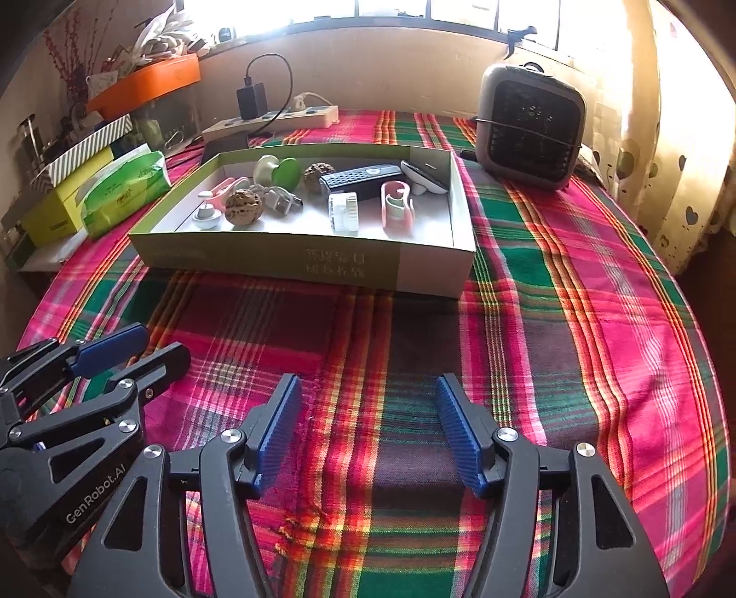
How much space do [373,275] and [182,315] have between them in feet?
0.40

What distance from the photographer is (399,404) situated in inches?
4.74

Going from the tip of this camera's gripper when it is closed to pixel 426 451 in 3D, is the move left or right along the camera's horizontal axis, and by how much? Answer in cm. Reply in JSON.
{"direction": "right", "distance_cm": 2.4}

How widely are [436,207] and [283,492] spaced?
0.22 metres

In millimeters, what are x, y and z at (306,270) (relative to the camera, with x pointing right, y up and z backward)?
(-34, 22, -159)

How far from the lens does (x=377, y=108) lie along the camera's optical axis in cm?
48.5

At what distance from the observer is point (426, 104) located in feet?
1.53

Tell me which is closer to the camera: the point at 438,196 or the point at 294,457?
the point at 294,457

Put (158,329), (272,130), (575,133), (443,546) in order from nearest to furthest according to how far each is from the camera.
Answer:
(443,546) → (158,329) → (575,133) → (272,130)

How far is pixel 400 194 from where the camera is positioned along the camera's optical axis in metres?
0.20

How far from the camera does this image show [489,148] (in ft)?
0.80

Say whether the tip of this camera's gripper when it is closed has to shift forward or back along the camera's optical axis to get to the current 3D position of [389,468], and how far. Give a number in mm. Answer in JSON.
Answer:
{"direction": "back", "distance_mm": 28}

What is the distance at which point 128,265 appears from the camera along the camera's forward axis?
0.19 metres

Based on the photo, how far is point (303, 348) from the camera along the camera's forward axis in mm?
139

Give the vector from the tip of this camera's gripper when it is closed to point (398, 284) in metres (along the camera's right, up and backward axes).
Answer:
(0.017, 0.050, -0.026)

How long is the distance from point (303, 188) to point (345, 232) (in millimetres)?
86

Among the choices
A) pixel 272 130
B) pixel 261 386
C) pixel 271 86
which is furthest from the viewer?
pixel 271 86

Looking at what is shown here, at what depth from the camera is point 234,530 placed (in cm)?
4.1

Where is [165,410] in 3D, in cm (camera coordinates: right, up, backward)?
(-10.6, -5.3, -11.4)

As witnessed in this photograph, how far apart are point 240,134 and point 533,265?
46.3 cm

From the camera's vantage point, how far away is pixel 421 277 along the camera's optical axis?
148mm

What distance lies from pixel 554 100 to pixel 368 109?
421 mm

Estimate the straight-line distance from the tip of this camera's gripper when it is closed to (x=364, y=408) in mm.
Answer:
13

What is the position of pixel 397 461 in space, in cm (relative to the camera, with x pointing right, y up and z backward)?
(1.3, -6.3, -10.4)

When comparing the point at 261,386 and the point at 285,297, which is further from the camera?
the point at 285,297

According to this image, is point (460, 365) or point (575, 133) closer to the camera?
point (460, 365)

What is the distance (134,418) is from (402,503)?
109 mm
